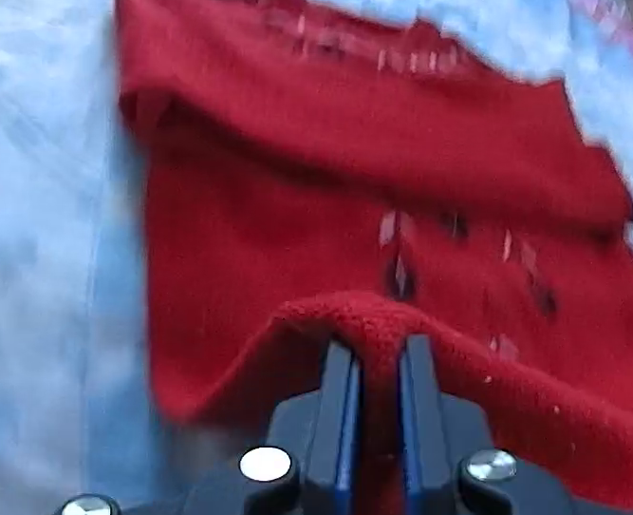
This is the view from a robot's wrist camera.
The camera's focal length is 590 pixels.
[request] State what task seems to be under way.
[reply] The cloth item seems to be getting folded or spread out.
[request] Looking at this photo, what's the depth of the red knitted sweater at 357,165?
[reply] 0.301 metres.
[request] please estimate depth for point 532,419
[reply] 0.125 metres.
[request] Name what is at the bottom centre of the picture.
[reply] It is a dark two-fingered gripper.
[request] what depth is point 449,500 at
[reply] 0.074 metres.
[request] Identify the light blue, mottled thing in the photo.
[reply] It looks like a blue patterned cloth or sheet covering the surface underneath.
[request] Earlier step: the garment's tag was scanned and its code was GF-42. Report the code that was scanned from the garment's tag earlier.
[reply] GF-42
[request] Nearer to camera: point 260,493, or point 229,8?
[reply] Point 260,493.
